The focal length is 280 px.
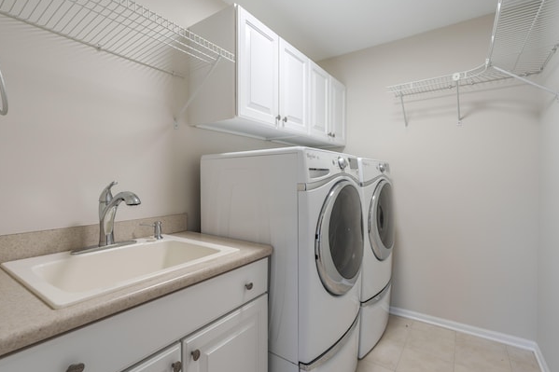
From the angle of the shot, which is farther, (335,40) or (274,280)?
(335,40)

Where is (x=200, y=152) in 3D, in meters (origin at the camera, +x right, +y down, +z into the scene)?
(-0.53, -0.22, 1.85)

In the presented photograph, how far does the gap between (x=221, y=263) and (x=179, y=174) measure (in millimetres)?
849

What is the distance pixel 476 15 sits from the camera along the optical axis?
7.06 ft

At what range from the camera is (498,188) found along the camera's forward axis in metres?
2.13

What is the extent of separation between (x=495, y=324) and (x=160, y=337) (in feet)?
8.13

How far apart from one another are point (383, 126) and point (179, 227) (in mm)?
1993

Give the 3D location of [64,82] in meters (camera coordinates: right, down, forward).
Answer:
(-0.94, -0.45, 1.20)

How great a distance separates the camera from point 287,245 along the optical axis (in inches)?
52.4

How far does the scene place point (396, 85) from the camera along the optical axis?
7.93 feet

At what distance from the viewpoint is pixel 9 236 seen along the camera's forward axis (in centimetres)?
105

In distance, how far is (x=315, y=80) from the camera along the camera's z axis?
2284 mm

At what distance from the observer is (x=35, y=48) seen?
1120mm

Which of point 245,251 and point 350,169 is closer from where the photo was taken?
point 245,251

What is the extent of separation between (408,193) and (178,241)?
1.99 metres

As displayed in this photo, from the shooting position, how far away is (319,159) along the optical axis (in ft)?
4.53

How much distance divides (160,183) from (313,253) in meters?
0.96

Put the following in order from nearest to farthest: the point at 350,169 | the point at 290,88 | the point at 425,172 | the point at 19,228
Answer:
1. the point at 19,228
2. the point at 350,169
3. the point at 290,88
4. the point at 425,172

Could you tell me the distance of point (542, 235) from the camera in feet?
6.20

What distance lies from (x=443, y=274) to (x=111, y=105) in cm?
267

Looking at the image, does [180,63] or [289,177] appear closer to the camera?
[289,177]

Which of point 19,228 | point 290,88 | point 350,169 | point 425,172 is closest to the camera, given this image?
point 19,228

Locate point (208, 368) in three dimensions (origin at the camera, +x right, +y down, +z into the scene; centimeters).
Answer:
(-26, 67, 102)
